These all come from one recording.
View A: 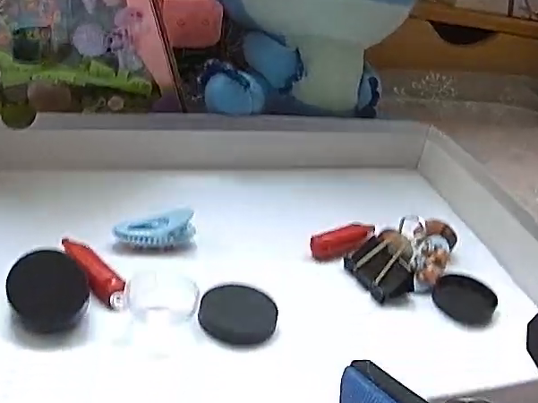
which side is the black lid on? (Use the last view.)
left
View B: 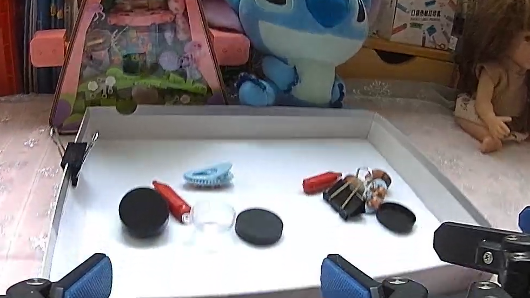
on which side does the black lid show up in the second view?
left
